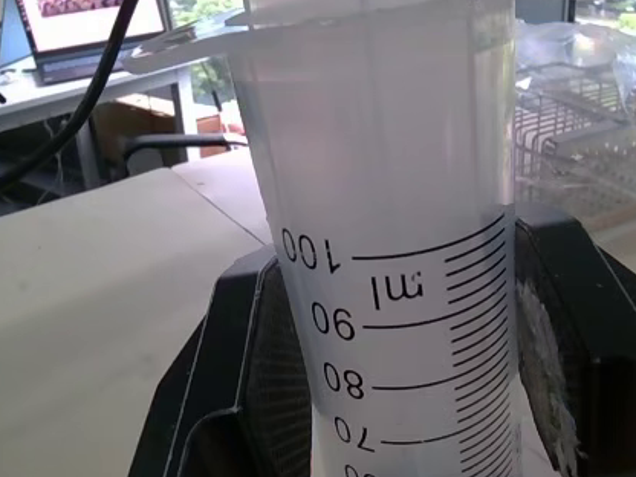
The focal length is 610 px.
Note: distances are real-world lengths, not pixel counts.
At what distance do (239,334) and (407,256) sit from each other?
0.022 meters

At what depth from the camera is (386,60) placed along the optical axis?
65 millimetres

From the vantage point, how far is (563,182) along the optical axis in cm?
40.2

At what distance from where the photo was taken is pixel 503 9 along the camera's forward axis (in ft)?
0.225

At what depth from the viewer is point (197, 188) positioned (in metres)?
0.584

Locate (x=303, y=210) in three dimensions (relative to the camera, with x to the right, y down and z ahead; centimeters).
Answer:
(-0.2, -0.3, 7.4)

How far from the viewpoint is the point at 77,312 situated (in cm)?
39.2

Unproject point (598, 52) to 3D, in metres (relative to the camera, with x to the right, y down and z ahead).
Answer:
(0.230, -0.152, 0.483)

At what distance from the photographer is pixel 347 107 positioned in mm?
67

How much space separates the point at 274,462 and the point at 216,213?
1.555 ft

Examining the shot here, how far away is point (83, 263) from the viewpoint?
45.1 cm

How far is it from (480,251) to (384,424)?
27mm

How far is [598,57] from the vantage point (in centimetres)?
47.8

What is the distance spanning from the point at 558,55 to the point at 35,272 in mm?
447

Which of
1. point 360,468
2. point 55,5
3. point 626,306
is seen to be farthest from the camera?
point 55,5

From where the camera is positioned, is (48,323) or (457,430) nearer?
(457,430)

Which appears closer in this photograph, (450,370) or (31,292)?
(450,370)

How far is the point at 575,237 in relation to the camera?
0.076m

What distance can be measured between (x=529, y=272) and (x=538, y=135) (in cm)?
37.5

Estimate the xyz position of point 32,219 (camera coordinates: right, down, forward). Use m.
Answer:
(-0.243, -0.016, 0.521)

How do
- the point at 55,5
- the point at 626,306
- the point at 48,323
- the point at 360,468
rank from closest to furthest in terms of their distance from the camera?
the point at 626,306 < the point at 360,468 < the point at 48,323 < the point at 55,5

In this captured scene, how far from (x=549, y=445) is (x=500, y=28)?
0.051 meters

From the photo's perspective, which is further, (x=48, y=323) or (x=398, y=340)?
(x=48, y=323)
